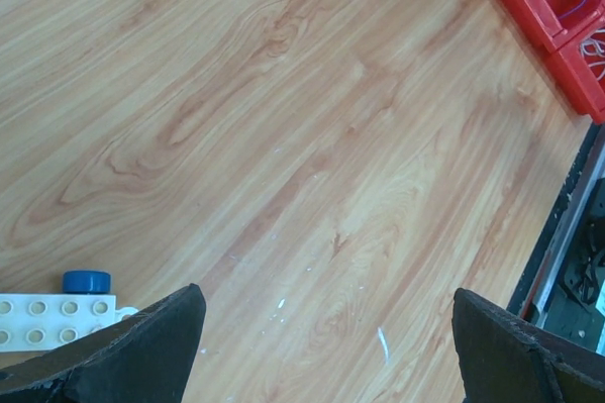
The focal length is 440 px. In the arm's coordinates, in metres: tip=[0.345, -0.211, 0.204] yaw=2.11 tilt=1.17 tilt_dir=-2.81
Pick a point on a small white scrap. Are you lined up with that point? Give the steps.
Small white scrap: pixel (380, 332)
Spot straight below the gripper: (204, 322)
Offset right in the image ≈ 0.158 m
Offset up in the image ≈ -0.003 m
Image right, in the arm's axes = (cos(yaw), sin(yaw)) = (cos(2.11), sin(2.11)) = (-0.513, 0.858)
Image up, in the arm's axes = (-sin(yaw), cos(yaw)) = (-0.858, -0.513)
Move = offset right * image right + offset up * image up = 0.158 * (-0.513, 0.858) + (-0.003) * (-0.858, -0.513) = (-0.078, 0.137) m
Target = tip + move = (0.345, -0.211) + (-0.078, 0.137) = (0.267, -0.074) m
Length of the move = sqrt((-0.078)^2 + 0.137^2) = 0.158 m
Lined up (within 0.02 m)? 0.158 >= 0.02, so no
